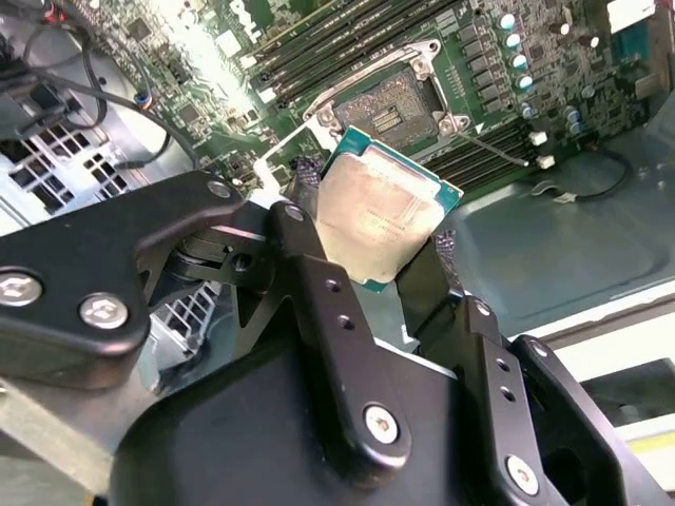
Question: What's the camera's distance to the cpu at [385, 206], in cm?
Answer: About 14.0 cm

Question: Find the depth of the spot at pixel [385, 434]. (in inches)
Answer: About 2.4 in

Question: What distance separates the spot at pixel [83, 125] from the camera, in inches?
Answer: About 12.4 in

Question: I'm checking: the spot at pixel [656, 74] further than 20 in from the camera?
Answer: No

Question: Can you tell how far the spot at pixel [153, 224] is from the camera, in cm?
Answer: About 8.2 cm

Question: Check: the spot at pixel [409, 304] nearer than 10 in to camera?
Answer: Yes

